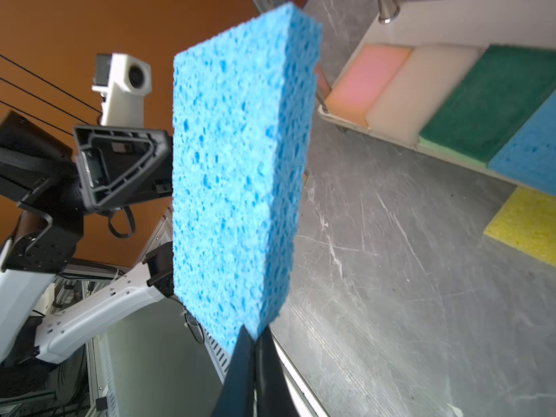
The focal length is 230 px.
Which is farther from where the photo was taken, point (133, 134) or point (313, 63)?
point (133, 134)

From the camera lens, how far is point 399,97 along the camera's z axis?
31.3 centimetres

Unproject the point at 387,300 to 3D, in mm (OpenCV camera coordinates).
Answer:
(147, 117, 338)

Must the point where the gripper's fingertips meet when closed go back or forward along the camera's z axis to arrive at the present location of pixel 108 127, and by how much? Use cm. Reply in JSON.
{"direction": "forward", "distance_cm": 7.5}

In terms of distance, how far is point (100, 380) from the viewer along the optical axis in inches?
25.38

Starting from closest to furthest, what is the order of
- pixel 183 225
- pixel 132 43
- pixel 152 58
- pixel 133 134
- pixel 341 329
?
pixel 183 225 → pixel 133 134 → pixel 341 329 → pixel 132 43 → pixel 152 58

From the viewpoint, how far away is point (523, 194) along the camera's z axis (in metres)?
0.287

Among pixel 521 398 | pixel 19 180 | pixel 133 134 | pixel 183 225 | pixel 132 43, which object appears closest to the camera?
pixel 183 225

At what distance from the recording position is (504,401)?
10.34 inches

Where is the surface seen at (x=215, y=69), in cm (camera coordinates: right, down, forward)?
(-2.2, -4.5, 7.8)

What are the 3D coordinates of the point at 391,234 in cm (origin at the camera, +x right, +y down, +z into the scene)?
(16.1, 3.5, 35.9)

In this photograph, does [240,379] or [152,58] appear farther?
[152,58]

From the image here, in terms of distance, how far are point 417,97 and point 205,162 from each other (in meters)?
0.309

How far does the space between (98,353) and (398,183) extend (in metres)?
0.935

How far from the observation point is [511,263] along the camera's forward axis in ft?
0.945

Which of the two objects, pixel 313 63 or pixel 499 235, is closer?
pixel 313 63

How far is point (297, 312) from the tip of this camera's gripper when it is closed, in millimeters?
326

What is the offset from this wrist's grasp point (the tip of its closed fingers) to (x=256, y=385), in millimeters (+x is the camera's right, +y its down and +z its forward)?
(4, 2, -23)

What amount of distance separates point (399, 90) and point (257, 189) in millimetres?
321

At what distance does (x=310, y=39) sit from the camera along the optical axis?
6.7 centimetres

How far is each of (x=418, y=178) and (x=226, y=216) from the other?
355 millimetres

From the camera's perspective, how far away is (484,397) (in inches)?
10.63

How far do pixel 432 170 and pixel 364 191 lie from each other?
0.304ft

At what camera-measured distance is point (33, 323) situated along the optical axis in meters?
0.343

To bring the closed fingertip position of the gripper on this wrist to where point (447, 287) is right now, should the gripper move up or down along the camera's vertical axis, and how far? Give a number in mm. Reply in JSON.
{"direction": "down", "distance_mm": 42}

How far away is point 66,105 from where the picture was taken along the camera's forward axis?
1.483 ft

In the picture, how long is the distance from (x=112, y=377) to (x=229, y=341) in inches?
30.94
